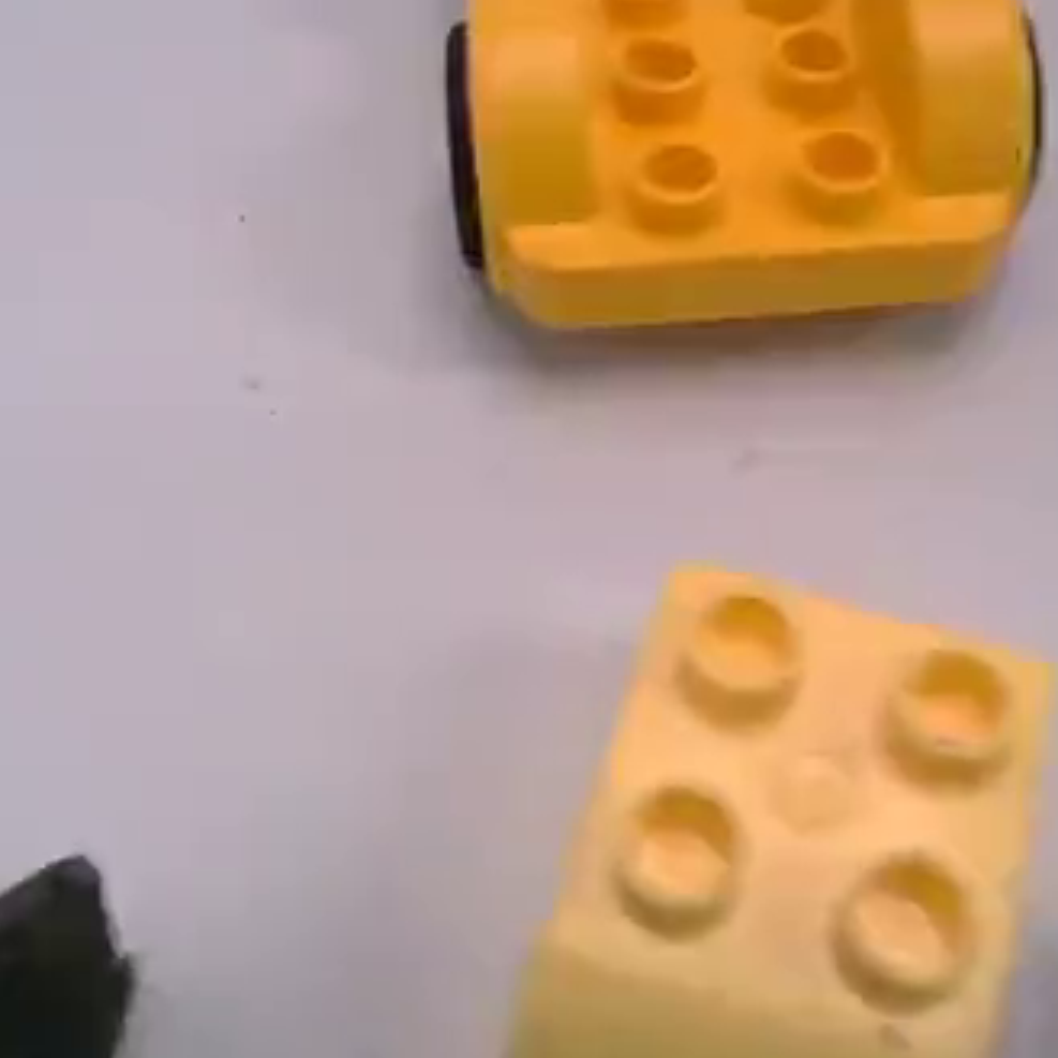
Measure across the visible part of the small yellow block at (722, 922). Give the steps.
Real size ~ 2.8 cm
Endpoints: (564, 884), (1005, 992)
Size in pixels = sqrt((1005 - 564)**2 + (992 - 884)**2) = 454 px
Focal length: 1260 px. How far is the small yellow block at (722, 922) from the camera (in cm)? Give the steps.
Distance = focal length * real size / size in pixels = 1260 * 2.8 / 454 = 7.8 cm
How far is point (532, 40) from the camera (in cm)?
12.4
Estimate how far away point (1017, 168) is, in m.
0.12
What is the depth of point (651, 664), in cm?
8.9
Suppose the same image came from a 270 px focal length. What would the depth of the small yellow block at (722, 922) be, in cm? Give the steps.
Distance = focal length * real size / size in pixels = 270 * 2.8 / 454 = 1.7 cm
